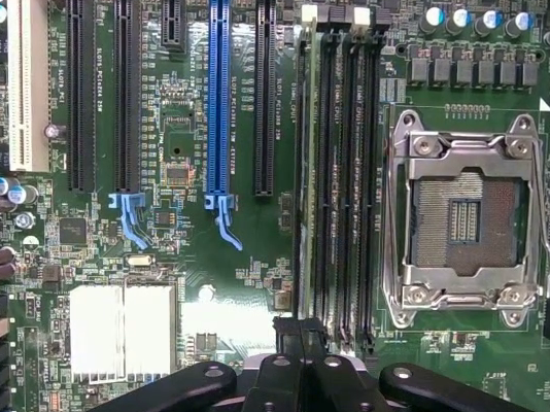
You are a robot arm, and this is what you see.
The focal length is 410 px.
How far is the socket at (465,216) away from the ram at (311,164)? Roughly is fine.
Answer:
Looks like 8 cm.
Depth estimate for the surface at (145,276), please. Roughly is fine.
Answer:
Close to 19 cm.
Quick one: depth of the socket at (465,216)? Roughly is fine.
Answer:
That's 19 cm.
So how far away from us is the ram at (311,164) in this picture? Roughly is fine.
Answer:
It's roughly 19 cm from the lens.
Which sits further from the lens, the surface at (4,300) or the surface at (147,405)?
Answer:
the surface at (4,300)
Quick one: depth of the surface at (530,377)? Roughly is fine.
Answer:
Looks like 20 cm.
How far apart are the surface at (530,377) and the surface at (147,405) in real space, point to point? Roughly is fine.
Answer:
About 19 cm apart.
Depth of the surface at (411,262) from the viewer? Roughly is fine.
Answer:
Around 19 cm.
